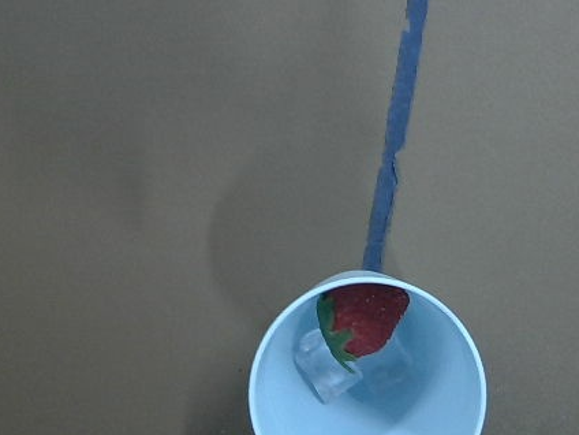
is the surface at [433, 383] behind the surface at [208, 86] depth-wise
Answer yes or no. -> No
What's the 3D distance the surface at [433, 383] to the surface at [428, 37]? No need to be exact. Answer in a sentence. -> In the real scene, the surface at [433, 383] and the surface at [428, 37] are separated by 0.15 m, point to point.
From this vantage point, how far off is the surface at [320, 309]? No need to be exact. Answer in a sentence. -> The range from the camera to the surface at [320, 309] is 0.28 m.
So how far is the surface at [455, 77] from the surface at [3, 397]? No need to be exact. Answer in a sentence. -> From the surface at [455, 77] to the surface at [3, 397] it is 0.25 m.
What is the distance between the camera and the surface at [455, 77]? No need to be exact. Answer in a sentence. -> From where the picture was taken, the surface at [455, 77] is about 0.28 m away.
